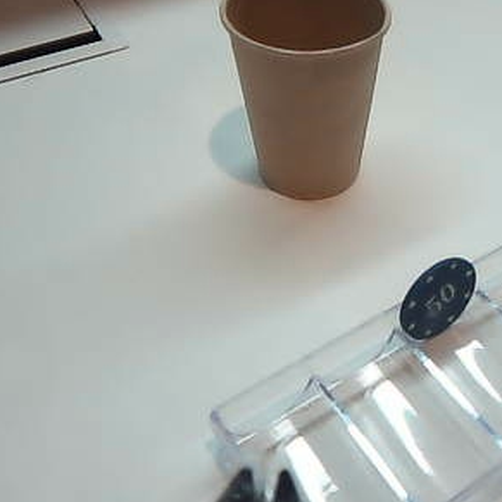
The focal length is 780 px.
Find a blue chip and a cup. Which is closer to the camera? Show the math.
Blue chip: pixel (439, 294), depth ≈ 30.8 cm
Cup: pixel (306, 26), depth ≈ 37.9 cm
Compare the depths: 30.8 < 37.9
Closer: blue chip
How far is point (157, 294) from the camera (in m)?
0.340
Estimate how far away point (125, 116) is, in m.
0.431
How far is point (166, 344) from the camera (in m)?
0.321
